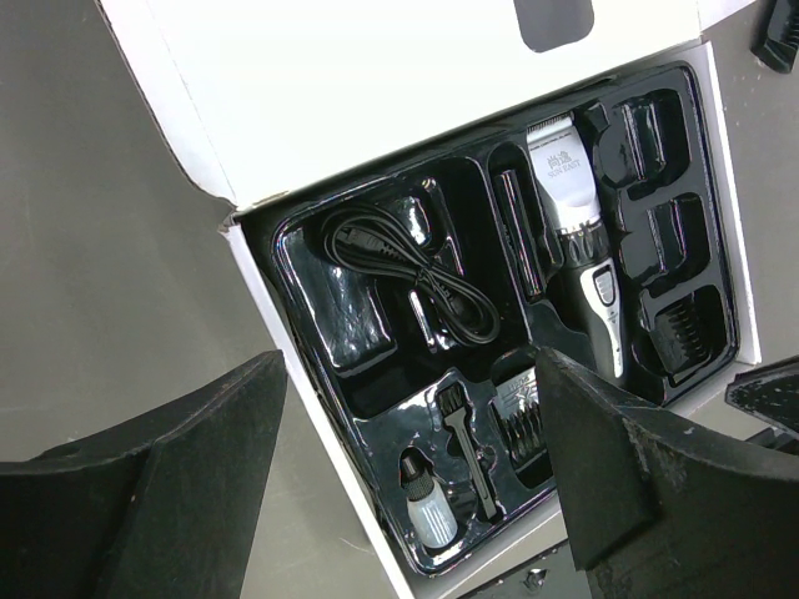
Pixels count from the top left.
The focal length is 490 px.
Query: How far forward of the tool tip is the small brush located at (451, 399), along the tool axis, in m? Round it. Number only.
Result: 0.03
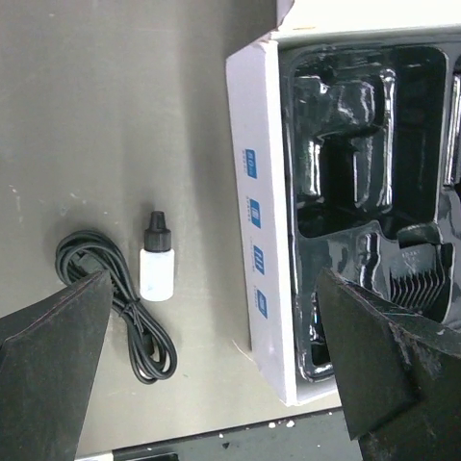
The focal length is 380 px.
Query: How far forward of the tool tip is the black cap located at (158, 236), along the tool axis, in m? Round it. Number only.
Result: 0.06
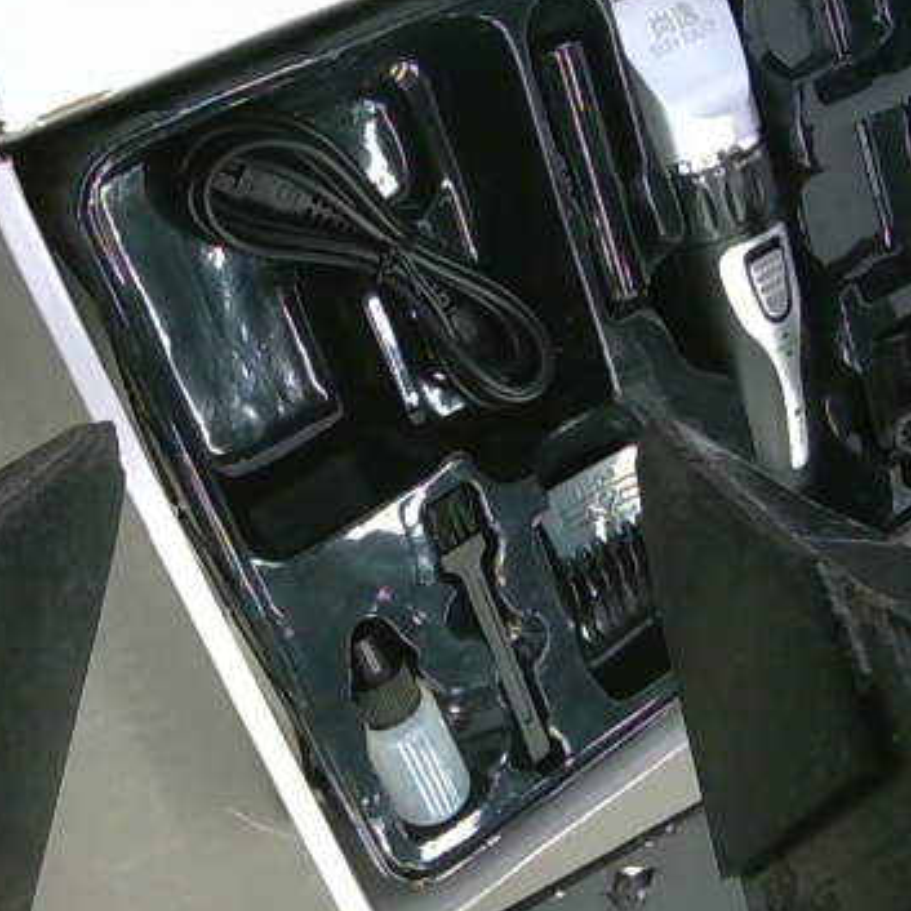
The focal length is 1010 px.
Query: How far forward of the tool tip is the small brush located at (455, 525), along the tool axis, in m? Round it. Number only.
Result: 0.04
